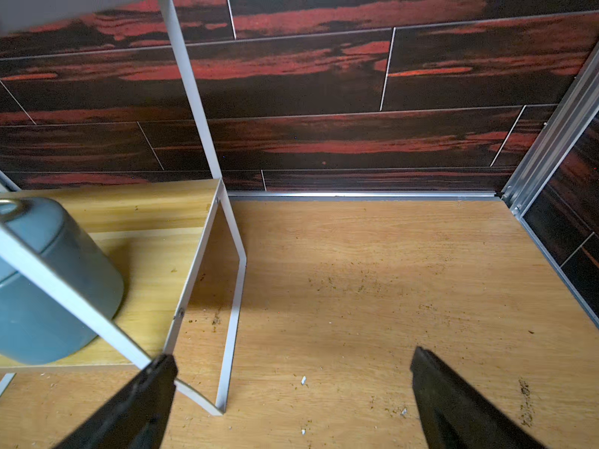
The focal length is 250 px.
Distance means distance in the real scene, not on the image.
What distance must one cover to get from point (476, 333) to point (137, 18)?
2.025 ft

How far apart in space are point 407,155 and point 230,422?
0.478 m

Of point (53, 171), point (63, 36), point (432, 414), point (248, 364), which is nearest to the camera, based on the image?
point (432, 414)

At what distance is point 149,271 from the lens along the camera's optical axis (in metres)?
0.212

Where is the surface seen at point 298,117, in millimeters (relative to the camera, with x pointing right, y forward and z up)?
(-2, 443, 177)

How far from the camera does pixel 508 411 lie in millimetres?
274

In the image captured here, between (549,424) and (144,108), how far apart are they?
68.7 centimetres

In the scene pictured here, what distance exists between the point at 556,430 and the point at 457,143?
0.385 m

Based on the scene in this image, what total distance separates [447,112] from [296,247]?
0.326 metres

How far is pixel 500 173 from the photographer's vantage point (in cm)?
50.1

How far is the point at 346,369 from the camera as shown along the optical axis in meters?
0.304

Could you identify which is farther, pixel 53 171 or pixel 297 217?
pixel 53 171

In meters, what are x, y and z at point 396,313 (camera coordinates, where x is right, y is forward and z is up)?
(0.131, 0.348, -0.112)

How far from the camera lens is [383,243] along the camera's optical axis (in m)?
0.433

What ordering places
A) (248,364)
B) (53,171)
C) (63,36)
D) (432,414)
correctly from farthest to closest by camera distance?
(53,171), (63,36), (248,364), (432,414)

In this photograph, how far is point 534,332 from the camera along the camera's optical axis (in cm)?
32.7

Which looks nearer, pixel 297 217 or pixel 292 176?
pixel 297 217

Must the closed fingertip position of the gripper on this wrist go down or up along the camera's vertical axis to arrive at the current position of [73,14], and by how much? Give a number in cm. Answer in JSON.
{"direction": "up", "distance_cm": 13.4}

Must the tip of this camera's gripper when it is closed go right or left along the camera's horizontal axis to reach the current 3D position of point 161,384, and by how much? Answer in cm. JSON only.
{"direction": "left", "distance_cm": 4.4}

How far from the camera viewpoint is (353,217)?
1.567 feet

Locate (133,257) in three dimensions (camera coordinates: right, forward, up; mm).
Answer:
(-152, 222, -29)

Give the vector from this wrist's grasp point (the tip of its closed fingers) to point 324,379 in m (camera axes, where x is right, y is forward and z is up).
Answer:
(0.033, 0.202, -0.119)

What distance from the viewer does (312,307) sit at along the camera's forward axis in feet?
1.175

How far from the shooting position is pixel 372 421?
0.270 meters

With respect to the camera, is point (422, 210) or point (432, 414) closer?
point (432, 414)

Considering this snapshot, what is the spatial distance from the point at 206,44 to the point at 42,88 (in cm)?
33.2

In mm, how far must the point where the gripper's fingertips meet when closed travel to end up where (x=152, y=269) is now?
173
